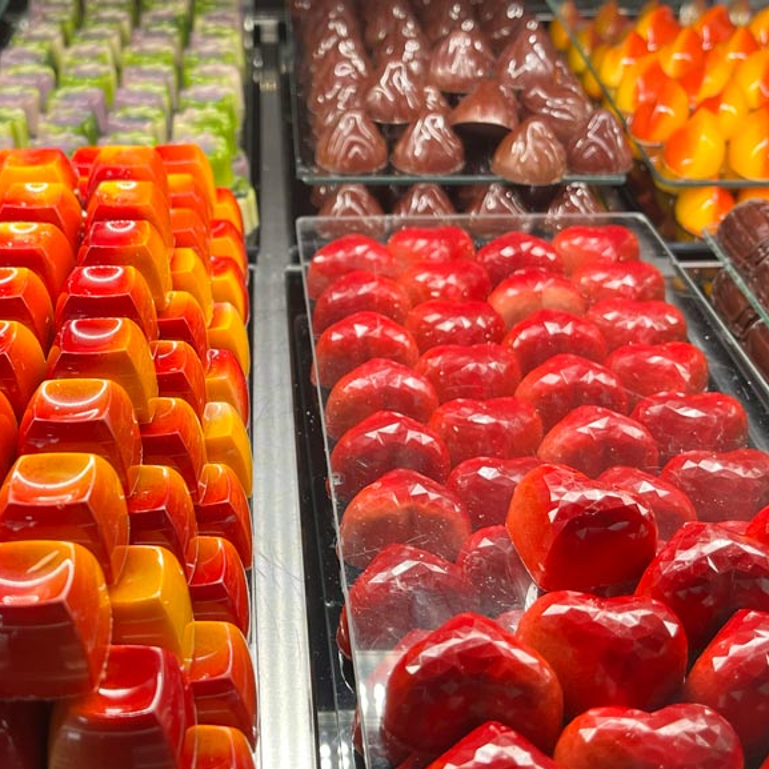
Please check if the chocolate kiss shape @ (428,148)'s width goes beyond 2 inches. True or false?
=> false
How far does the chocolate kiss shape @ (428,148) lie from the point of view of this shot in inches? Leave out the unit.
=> 22.0
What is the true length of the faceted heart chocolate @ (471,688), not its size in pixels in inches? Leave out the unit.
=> 1.4
